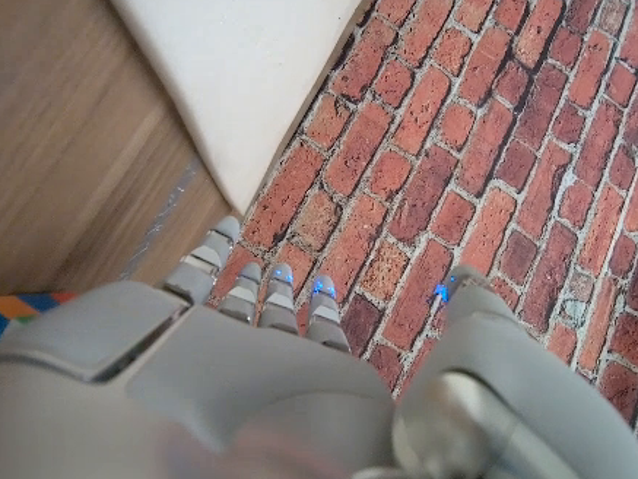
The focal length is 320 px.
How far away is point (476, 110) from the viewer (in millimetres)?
636

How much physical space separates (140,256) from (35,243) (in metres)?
0.107

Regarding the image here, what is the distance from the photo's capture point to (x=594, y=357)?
59.5 cm

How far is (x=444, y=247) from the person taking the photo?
1.876ft

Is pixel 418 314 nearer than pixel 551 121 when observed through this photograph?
Yes

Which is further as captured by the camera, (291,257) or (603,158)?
(603,158)

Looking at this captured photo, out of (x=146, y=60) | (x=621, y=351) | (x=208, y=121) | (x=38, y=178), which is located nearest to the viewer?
(x=38, y=178)

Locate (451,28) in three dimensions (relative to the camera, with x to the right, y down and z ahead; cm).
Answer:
(26.5, -38.8, 66.6)

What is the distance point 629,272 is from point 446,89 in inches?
19.24

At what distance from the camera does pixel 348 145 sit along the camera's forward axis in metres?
0.584

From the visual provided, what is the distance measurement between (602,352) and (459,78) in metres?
0.546

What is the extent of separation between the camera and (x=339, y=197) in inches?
22.11

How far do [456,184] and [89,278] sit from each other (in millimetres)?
569

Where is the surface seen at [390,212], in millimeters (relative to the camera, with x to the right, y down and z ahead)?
(125, -43, 570)

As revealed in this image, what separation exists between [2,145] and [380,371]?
50.7cm

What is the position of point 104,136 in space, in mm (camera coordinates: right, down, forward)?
(-108, -48, 164)

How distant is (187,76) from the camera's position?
18.2 centimetres

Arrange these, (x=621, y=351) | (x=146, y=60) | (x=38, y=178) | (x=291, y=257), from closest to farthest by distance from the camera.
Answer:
(x=38, y=178)
(x=146, y=60)
(x=291, y=257)
(x=621, y=351)

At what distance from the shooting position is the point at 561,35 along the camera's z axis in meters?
0.704

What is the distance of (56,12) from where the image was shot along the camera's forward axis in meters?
0.116

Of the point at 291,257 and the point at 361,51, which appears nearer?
the point at 291,257

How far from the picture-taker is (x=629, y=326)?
0.611 meters

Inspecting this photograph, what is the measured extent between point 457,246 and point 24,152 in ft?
1.895
